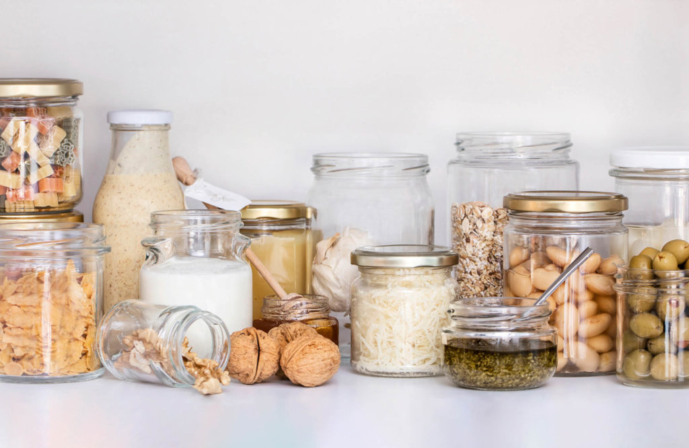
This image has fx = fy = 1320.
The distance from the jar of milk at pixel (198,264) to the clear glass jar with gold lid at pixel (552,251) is 24.5 cm.
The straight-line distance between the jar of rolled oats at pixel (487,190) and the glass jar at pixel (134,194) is 26.3 cm.
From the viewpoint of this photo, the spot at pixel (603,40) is 107.3 cm away.
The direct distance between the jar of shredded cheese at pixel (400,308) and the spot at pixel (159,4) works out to 36.4 cm.
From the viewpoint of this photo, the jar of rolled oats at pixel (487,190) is 99.4 cm away.
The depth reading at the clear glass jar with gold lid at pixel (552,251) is 90.1 cm.
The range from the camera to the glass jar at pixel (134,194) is 97.5 cm.
